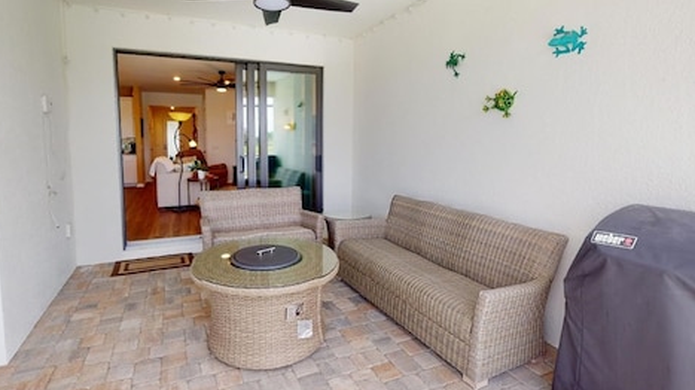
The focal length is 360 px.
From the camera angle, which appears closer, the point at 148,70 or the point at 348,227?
the point at 348,227

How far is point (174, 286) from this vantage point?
129 inches

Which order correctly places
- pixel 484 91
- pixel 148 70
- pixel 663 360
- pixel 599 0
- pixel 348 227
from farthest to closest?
pixel 148 70
pixel 348 227
pixel 484 91
pixel 599 0
pixel 663 360

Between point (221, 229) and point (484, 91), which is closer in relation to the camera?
point (484, 91)

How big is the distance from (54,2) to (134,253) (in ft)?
8.69

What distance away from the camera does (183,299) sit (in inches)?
119

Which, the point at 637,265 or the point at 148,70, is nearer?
the point at 637,265

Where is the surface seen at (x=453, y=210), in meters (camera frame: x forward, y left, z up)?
(3.02, -0.83, -0.11)

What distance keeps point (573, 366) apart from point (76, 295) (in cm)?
363

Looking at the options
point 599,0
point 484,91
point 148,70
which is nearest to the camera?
point 599,0

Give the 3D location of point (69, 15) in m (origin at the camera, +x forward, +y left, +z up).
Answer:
(3.23, 2.80, 1.80)

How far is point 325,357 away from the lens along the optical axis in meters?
2.36

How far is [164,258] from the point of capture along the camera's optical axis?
3994 mm

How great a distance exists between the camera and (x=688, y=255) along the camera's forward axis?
156cm

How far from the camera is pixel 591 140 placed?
2.27 meters

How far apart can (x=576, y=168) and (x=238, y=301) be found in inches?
87.6

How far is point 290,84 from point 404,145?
1790 mm

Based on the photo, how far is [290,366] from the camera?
2246 millimetres

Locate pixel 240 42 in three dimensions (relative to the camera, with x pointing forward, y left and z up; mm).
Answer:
(3988, 1270, 1796)

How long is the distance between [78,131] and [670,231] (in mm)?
4599

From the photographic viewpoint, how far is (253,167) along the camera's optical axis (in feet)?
14.4

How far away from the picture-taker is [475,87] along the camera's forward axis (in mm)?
2948

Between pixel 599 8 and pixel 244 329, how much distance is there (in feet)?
9.20
